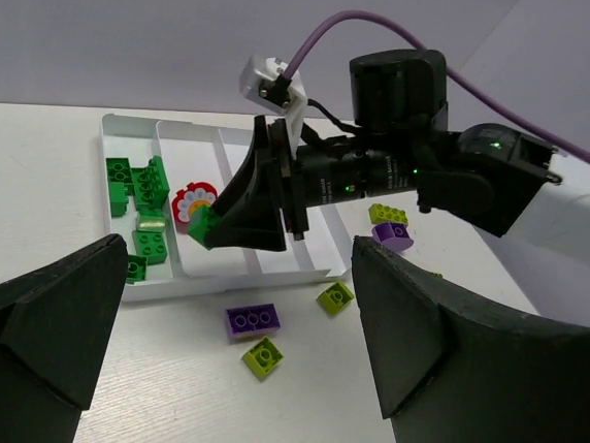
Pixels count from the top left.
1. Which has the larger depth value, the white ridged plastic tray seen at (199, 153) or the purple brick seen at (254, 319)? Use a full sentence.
In terms of distance to the camera, between the white ridged plastic tray seen at (199, 153) and the purple brick seen at (254, 319) the larger belongs to the white ridged plastic tray.
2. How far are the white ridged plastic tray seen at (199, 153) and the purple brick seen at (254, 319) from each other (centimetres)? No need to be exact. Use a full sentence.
A straight line from the white ridged plastic tray seen at (199, 153) to the purple brick seen at (254, 319) would be 28 cm long.
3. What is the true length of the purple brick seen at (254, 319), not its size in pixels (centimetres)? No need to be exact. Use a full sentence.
The estimated length of the purple brick seen at (254, 319) is 6 cm.
